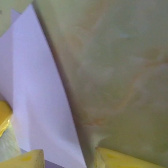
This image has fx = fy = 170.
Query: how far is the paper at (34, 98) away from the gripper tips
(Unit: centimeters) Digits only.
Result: 4.8
